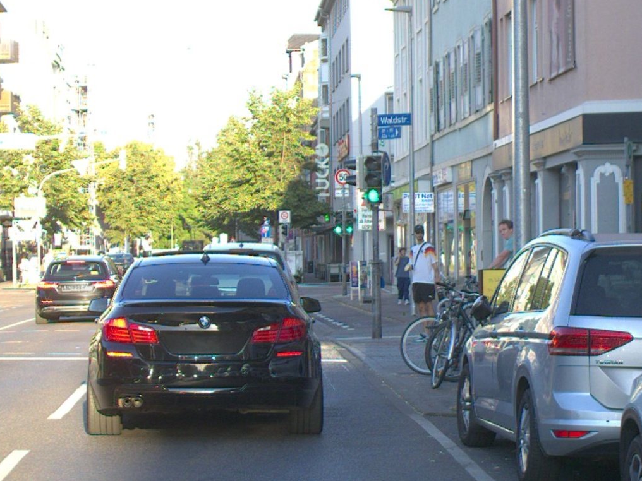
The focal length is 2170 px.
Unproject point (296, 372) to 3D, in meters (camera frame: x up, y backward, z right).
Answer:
(-0.99, -16.27, -0.18)

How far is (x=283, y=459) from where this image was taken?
1557 cm

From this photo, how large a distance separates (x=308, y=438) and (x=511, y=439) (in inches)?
66.7

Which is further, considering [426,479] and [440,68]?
[440,68]

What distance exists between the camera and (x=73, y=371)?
2644 centimetres

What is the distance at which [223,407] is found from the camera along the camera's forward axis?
53.4 feet

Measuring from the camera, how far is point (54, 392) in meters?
22.6

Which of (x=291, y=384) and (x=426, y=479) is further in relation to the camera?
(x=291, y=384)

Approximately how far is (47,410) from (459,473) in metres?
6.28

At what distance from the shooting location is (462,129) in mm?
62247

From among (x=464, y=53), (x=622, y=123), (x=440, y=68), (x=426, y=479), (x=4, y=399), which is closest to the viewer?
(x=426, y=479)

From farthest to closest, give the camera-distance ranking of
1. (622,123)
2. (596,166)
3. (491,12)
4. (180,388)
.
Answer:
(491,12)
(596,166)
(622,123)
(180,388)

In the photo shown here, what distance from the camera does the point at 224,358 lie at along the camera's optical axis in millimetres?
16129

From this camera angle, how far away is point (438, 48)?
70271 mm

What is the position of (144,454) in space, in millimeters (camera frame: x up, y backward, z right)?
(-1563, -15828, -1296)

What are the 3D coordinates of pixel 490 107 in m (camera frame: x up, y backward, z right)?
(3.41, -56.19, 4.38)

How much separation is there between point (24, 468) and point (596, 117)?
1012 inches

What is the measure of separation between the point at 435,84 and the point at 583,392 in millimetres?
58813

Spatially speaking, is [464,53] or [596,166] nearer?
[596,166]

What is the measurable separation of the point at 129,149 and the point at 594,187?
36.1 metres

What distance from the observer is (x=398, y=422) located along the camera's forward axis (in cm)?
1867

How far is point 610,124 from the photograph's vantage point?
38311 mm

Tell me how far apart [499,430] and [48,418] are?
4892mm
